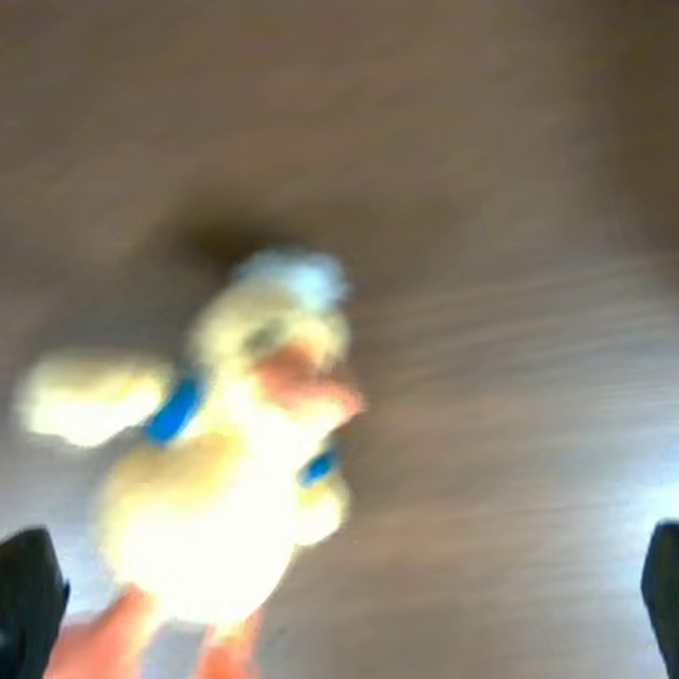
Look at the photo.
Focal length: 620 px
The left-right offset of the plush with respect to the end effector is 4 cm to the left.
